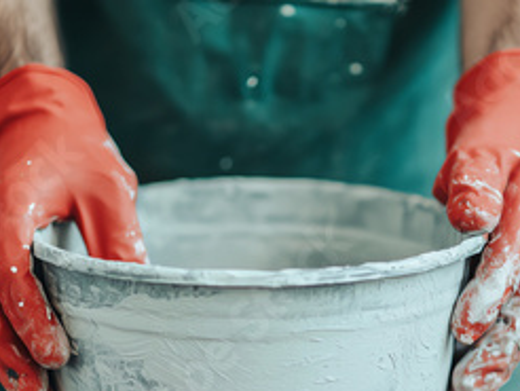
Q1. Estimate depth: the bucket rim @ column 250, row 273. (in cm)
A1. 85.2 cm

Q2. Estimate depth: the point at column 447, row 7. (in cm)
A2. 120.0 cm

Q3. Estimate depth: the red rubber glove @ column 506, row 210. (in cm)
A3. 97.4 cm

